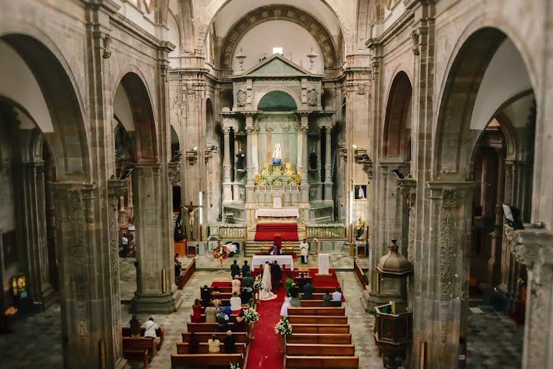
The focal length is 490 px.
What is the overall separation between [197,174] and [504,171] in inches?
617

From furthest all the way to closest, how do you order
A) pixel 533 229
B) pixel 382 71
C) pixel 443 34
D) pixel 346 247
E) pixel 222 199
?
pixel 222 199
pixel 346 247
pixel 382 71
pixel 443 34
pixel 533 229

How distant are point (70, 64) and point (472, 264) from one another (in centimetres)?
1730

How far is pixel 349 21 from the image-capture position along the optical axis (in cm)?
2620

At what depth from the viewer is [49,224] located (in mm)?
19325

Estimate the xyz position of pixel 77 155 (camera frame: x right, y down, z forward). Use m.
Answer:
(-4.70, -0.68, 11.49)

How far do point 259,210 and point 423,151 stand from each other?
19.1 m

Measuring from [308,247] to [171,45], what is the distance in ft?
42.4

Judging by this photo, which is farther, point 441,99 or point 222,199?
point 222,199

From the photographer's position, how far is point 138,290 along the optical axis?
58.8ft

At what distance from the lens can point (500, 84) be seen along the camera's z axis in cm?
1115

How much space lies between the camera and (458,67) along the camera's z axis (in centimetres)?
1050

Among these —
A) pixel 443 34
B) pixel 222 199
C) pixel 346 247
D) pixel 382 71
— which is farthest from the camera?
pixel 222 199

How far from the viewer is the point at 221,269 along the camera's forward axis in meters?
23.4

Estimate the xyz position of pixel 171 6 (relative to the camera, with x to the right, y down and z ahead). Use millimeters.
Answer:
(-5508, -9323, 25863)

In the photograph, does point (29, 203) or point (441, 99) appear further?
point (29, 203)

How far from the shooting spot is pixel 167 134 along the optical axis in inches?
706

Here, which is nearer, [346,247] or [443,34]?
[443,34]

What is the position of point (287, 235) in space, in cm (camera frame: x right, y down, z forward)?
(62, 288, 2751)

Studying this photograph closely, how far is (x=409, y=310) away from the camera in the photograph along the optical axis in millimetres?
12705

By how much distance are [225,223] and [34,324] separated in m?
16.1

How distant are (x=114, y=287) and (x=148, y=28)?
8587 mm

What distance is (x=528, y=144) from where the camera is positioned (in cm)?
1705
